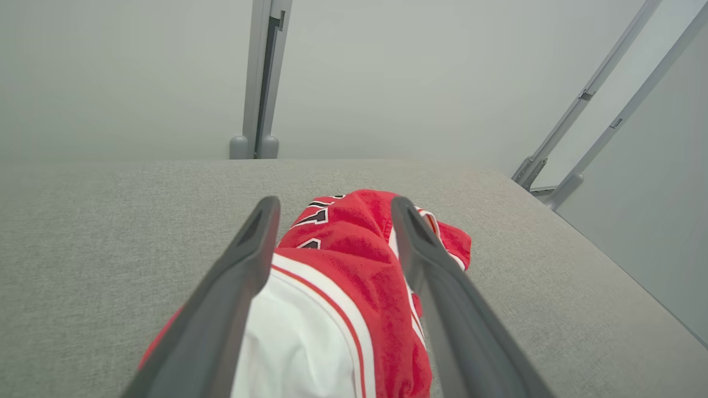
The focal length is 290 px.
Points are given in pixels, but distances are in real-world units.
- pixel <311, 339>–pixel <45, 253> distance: 21.8 cm
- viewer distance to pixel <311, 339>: 14.7 cm
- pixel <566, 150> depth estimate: 119.4 cm
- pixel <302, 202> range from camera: 32.6 cm
